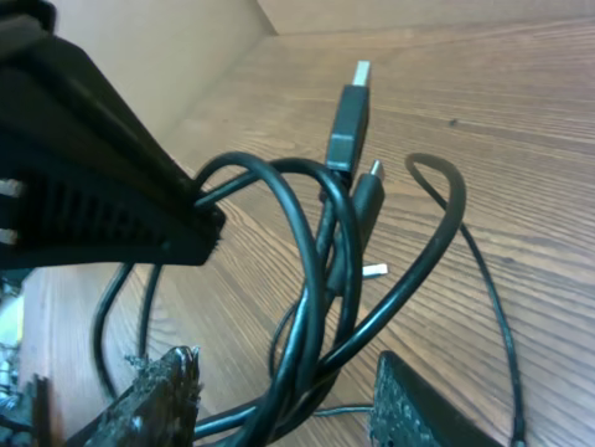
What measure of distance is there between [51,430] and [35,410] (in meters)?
0.03

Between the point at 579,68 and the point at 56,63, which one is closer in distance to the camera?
the point at 56,63

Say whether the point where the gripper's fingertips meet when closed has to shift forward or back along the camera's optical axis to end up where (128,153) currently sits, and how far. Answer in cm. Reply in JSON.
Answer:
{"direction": "forward", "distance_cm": 3.2}

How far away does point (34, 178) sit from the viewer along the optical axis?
11.0cm

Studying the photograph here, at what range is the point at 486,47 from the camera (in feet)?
1.56

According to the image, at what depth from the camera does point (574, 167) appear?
0.32 meters

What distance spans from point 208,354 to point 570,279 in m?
0.33

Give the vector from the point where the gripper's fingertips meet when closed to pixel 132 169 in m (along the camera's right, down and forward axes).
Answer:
(-0.049, -0.051, 0.027)

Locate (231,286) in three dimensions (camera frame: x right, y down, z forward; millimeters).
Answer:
(-78, 73, 469)

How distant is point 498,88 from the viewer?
423 mm

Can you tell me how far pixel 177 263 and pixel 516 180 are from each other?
12.20 inches

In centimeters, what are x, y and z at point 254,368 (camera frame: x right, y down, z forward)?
(-4.0, 13.5, 37.5)

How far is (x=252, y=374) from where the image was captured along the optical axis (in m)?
0.37

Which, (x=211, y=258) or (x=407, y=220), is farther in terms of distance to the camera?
(x=211, y=258)

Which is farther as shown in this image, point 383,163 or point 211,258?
point 211,258

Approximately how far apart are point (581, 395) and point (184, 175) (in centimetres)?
25.2

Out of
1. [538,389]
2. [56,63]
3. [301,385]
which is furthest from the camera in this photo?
[538,389]

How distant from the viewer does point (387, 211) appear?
0.40 m

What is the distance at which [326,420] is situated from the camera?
0.31 m

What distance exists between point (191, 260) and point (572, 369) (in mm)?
239

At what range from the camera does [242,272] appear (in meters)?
0.47

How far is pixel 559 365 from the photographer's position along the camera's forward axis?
0.25 meters

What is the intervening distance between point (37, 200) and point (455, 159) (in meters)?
0.37

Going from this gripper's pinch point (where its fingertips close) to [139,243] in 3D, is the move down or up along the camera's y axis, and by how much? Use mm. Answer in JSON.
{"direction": "up", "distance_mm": 27}

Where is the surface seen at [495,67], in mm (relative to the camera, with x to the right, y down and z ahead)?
(219, -173, 446)

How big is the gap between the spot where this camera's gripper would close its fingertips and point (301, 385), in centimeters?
0.6

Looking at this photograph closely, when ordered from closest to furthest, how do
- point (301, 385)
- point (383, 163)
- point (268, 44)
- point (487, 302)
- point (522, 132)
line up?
point (301, 385)
point (487, 302)
point (522, 132)
point (383, 163)
point (268, 44)
